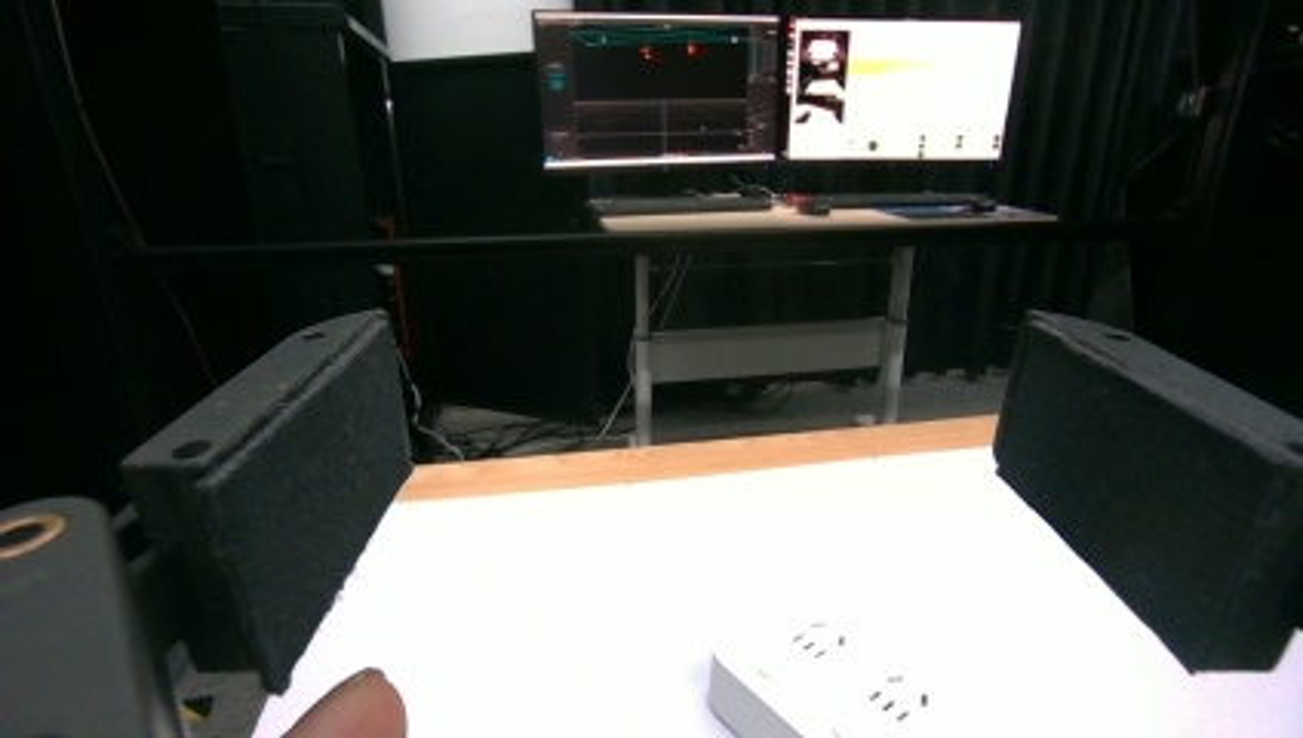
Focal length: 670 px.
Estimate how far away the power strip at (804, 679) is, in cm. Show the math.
Physical span ≈ 9.1 cm
Endpoints: (711, 679), (920, 679)
Span in the image = 920 − 711 = 209 px
Depth = focal length × physical span / span in the image = 670 × 9.1 / 209 = 29.2 cm
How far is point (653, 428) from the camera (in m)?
2.25
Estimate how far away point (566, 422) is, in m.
2.31
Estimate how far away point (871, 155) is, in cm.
186.3
